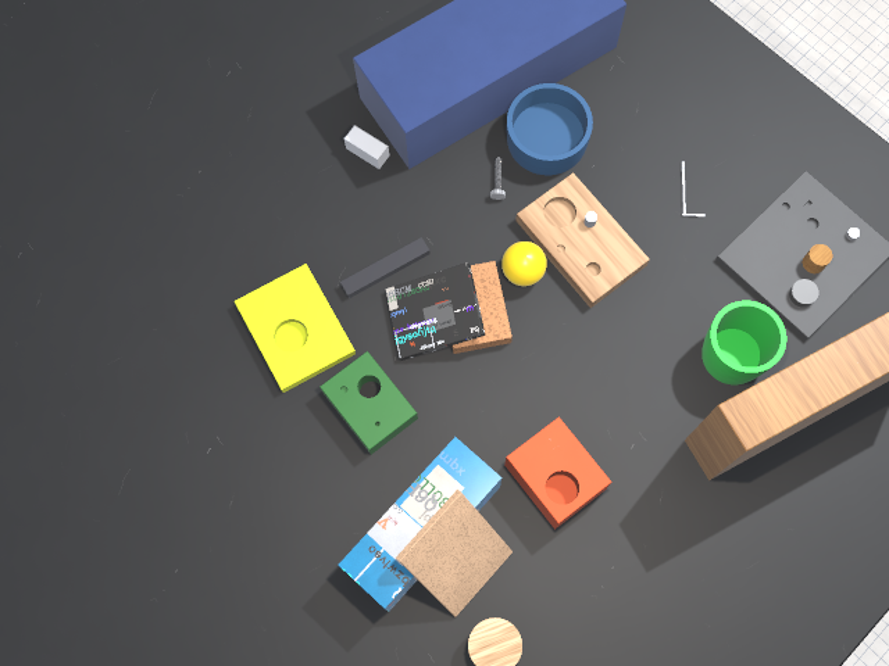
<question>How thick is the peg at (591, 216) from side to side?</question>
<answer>1.1cm</answer>
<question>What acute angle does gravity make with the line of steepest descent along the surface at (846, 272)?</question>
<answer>90°</answer>
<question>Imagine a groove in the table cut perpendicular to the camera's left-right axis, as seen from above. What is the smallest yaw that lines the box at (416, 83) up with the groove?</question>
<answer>61°</answer>
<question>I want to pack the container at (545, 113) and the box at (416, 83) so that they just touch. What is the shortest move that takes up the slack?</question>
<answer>0.5cm</answer>
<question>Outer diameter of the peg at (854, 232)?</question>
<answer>1.0cm</answer>
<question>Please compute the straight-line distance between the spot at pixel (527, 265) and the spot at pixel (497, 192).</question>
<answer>8.7cm</answer>
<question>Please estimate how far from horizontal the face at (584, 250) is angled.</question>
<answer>0°</answer>
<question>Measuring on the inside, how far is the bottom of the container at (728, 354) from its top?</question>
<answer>5.4cm</answer>
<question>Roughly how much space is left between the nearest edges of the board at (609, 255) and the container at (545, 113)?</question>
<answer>0.9cm</answer>
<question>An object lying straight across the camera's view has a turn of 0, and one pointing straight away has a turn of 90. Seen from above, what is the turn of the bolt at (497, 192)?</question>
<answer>88°</answer>
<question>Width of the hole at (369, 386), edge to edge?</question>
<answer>2.0cm</answer>
